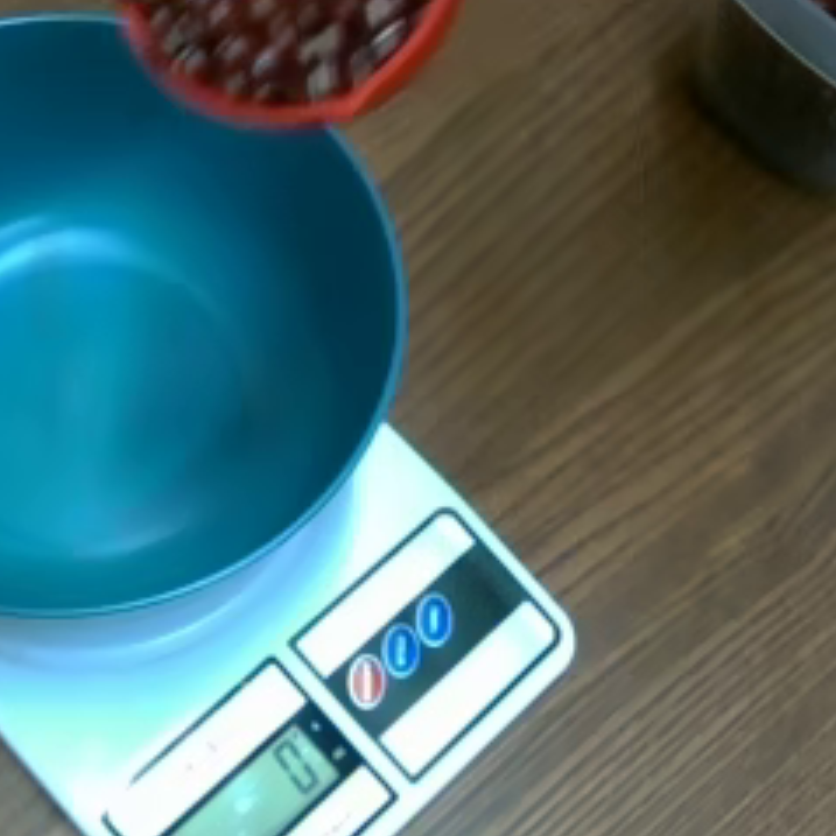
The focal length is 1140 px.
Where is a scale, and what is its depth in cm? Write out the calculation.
Position in the image: (239, 722)
Edges: (49, 793), (426, 464)
Apparent size = √((426 − 49)² + (793 − 464)²) = 500 px
True size ≈ 15.1 cm
Depth = focal length × true size / apparent size = 1140 × 15.1 / 500 = 34.4 cm
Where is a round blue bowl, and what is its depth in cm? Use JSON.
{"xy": [61, 309], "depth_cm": 34.5}
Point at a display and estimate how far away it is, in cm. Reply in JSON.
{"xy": [278, 785], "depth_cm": 32.7}
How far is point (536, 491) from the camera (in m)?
0.384
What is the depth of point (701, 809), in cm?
35.4
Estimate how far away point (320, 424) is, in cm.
32.4
